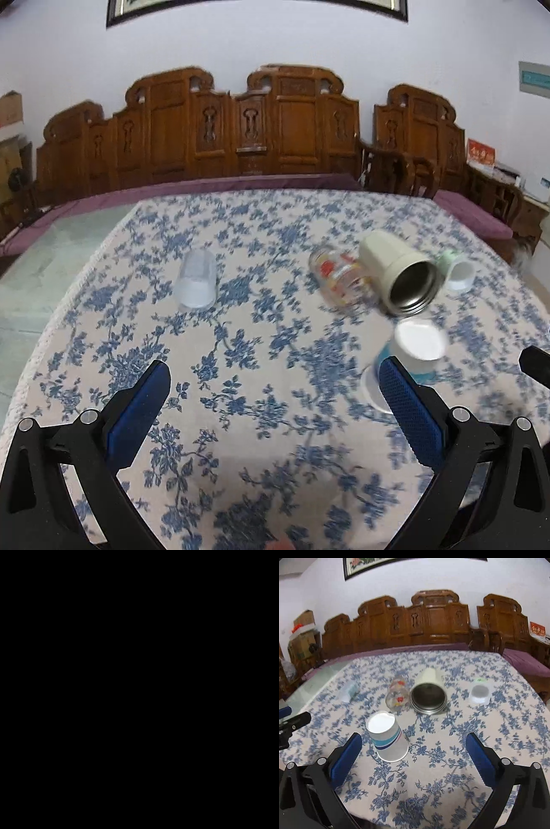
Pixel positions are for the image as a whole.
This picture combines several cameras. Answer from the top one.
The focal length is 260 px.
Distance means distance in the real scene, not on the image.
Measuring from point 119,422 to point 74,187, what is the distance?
1788 millimetres

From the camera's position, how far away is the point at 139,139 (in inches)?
46.35

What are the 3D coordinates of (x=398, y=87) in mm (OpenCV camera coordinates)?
(720, -1121, 1115)

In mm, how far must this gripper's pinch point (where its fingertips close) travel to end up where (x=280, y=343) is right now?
178

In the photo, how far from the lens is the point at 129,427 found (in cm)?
6.7

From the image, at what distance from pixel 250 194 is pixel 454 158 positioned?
1468 mm

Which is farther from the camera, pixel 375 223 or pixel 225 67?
pixel 225 67

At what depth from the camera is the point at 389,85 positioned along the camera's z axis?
3.708ft

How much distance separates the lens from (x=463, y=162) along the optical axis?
128.7 centimetres

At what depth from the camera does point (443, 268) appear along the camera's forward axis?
41.0cm

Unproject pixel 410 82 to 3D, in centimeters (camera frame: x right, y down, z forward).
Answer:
(82.9, -120.0, 110.8)

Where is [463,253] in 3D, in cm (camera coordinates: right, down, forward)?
(44.9, -5.8, 50.1)

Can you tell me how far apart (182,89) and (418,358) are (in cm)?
154.1

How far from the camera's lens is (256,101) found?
3.826 feet

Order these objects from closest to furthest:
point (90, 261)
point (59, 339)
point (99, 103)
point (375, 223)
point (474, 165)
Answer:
point (59, 339)
point (90, 261)
point (375, 223)
point (99, 103)
point (474, 165)

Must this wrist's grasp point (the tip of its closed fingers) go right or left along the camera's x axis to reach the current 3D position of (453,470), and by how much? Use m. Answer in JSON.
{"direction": "right", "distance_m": 0.046}

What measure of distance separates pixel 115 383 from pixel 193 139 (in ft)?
4.336

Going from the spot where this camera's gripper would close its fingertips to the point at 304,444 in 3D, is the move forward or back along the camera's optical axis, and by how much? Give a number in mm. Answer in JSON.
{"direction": "forward", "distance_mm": 73}

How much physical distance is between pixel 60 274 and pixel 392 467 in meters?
0.653

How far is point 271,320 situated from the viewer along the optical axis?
33.5 cm

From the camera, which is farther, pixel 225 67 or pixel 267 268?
pixel 225 67

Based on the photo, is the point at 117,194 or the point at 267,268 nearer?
the point at 267,268

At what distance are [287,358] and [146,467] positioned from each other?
0.645 feet

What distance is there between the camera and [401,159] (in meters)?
0.841

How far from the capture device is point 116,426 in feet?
0.198

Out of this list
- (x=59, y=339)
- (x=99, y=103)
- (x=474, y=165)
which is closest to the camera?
(x=59, y=339)

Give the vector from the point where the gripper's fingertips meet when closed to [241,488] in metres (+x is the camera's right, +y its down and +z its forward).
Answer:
(-0.029, 0.141, 0.037)
